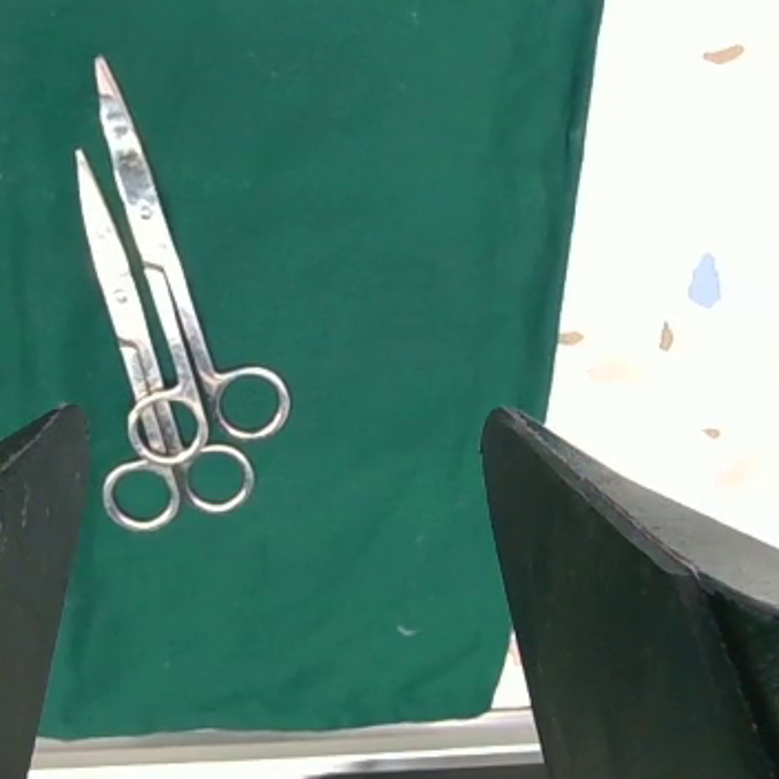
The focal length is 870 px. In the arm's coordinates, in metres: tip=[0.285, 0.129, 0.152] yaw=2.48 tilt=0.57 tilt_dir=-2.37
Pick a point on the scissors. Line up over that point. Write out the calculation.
Scissors: at (153, 432)
Going straight down, the gripper lands at: (251, 250)
Offset right in the picture ≈ -0.035 m
Offset up in the picture ≈ -0.064 m
Picture right, in the arm's axes = (cos(yaw), sin(yaw)) = (cos(2.48), sin(2.48)) = (-0.789, 0.614)
Picture up, in the arm's axes = (-sin(yaw), cos(yaw)) = (-0.614, -0.789)
Move = offset right * picture right + offset up * picture up = -0.035 * (-0.789, 0.614) + (-0.064) * (-0.614, -0.789) = (0.067, 0.029) m
Goal = tip + move = (0.285, 0.129) + (0.067, 0.029) = (0.352, 0.158) m
Length of the move = sqrt(0.067^2 + 0.029^2) = 0.073 m
Lined up to begin with (within 0.02 m)? 0.073 >= 0.02, so no
